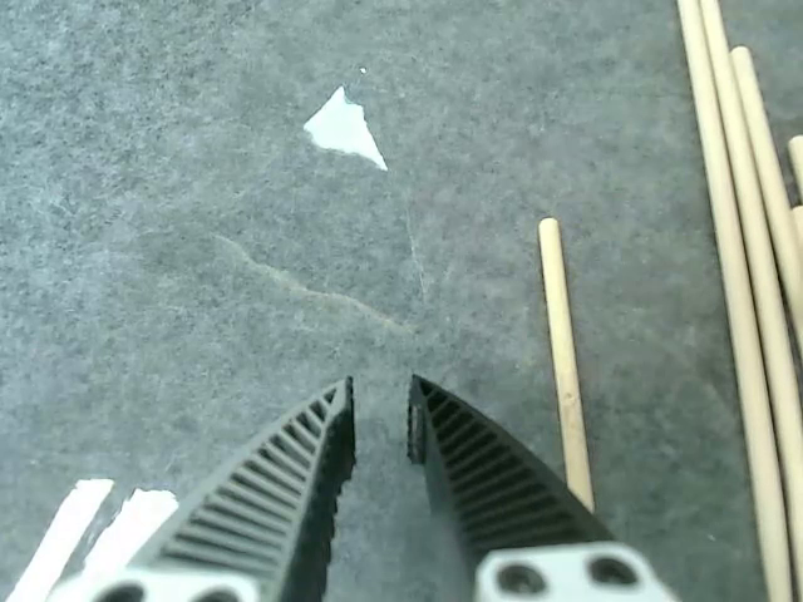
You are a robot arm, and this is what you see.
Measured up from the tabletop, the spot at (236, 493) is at 55 millimetres.
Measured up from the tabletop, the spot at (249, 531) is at 61 millimetres.
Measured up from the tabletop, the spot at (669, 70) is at 0 millimetres.
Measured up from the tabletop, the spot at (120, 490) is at 0 millimetres.
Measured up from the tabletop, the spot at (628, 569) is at 68 millimetres.
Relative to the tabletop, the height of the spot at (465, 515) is 55 millimetres.
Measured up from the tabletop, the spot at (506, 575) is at 68 millimetres.
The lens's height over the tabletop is 151 millimetres.
